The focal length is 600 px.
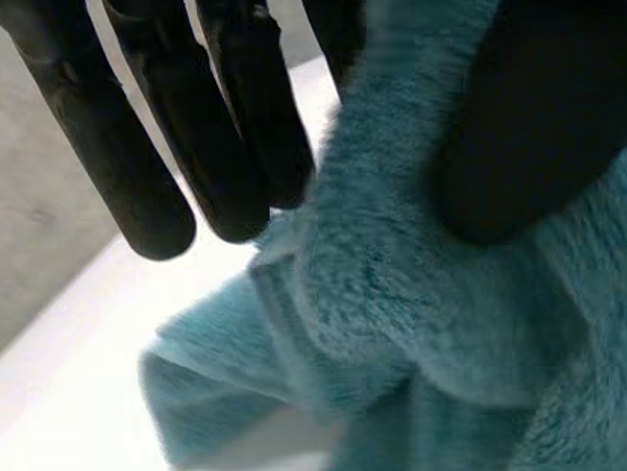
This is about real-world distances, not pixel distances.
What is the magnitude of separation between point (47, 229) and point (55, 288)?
0.215 ft

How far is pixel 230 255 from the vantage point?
1.509ft

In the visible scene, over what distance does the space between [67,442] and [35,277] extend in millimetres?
316

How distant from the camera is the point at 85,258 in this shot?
678 millimetres

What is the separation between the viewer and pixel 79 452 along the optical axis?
34.8cm

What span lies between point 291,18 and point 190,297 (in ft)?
2.35

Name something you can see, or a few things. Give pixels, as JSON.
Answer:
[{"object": "towel", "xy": [364, 230]}]

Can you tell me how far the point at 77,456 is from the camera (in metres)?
0.35

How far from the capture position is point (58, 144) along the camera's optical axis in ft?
2.22

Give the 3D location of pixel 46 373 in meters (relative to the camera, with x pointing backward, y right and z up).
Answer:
(-0.481, -0.217, -0.112)

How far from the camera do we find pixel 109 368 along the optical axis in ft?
1.38

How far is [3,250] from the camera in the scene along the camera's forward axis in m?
0.61

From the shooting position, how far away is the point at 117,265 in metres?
0.61

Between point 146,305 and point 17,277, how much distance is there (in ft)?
0.74

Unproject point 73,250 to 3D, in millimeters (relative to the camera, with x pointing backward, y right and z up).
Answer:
(-670, -270, -17)
